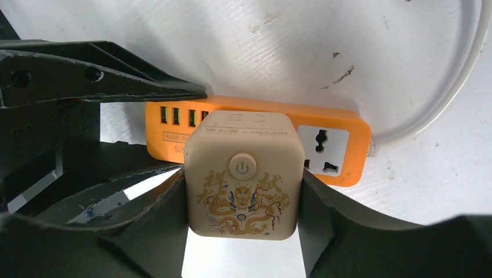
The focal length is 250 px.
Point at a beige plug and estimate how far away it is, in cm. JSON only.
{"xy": [243, 174], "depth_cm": 11.0}
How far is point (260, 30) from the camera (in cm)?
18.1
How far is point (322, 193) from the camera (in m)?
0.097
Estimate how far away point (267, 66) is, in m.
0.187
